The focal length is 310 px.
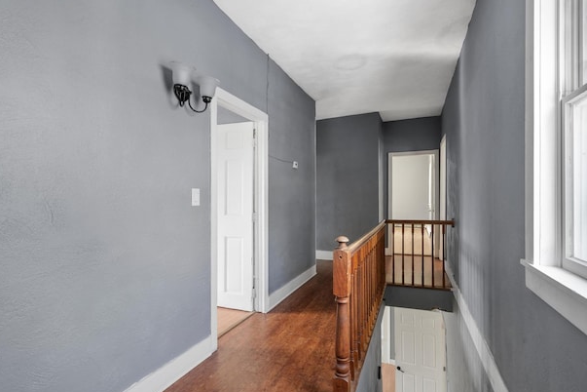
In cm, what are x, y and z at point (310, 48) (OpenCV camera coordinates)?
(17, -147, 308)

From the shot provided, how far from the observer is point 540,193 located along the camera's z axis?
127cm

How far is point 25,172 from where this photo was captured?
4.00 feet

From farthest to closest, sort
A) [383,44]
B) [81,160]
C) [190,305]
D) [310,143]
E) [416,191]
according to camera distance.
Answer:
[416,191]
[310,143]
[383,44]
[190,305]
[81,160]

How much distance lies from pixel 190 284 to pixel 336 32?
245 cm

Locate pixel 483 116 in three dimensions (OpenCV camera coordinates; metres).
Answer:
(1.41, -0.59, 2.30)

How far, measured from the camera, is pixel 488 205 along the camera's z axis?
2147mm

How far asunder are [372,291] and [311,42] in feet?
8.00

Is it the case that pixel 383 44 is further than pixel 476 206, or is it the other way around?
pixel 383 44

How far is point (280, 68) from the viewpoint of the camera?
3540mm

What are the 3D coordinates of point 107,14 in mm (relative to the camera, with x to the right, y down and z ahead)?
(-940, -917, 1556)

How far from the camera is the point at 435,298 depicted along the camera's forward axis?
382 cm

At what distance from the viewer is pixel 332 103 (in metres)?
4.85

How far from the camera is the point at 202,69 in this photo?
225 centimetres

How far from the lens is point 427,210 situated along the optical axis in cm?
939

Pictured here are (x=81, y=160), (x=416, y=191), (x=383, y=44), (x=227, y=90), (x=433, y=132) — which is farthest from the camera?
(x=416, y=191)

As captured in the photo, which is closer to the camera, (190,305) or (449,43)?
(190,305)

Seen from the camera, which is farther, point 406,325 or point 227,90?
point 406,325

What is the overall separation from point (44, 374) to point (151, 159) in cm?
113

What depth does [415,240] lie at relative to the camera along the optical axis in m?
7.51

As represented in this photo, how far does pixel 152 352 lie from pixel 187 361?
0.34 meters

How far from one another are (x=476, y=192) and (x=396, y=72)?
189 centimetres

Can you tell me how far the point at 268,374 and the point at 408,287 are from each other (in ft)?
8.16
